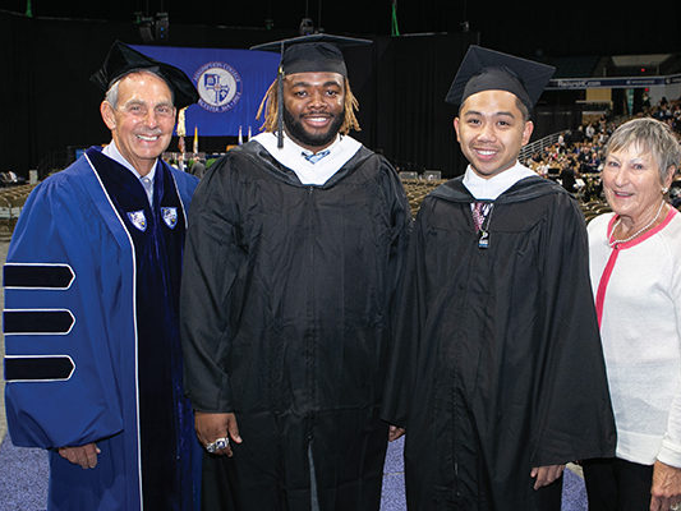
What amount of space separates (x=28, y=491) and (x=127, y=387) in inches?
53.5

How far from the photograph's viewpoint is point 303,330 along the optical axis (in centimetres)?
200

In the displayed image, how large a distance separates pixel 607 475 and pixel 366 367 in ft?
2.70

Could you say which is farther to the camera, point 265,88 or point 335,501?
point 265,88

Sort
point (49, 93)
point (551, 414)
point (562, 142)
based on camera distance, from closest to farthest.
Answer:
point (551, 414) → point (49, 93) → point (562, 142)

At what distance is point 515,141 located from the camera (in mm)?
1871

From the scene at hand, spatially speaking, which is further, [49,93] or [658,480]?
[49,93]

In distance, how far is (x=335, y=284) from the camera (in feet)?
6.60

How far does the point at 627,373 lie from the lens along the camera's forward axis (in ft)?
6.07

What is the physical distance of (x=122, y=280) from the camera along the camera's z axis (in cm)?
201

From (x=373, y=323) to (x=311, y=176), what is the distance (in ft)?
1.69

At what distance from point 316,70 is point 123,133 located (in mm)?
661

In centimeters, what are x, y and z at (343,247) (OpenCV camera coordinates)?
(1, -3, 202)

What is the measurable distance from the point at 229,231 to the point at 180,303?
10.4 inches

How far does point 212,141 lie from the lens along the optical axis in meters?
20.7

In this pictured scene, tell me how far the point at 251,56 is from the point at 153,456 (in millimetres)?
19519

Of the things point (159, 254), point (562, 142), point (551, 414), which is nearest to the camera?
point (551, 414)

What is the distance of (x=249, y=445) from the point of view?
6.69 feet

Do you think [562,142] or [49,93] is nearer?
[49,93]

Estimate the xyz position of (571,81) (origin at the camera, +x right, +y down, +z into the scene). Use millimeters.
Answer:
(10027, -7561, 27744)

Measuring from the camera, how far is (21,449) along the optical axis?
11.2 feet

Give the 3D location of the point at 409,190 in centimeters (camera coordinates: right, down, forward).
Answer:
(146, -137, 1360)

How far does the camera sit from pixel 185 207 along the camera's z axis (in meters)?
2.26
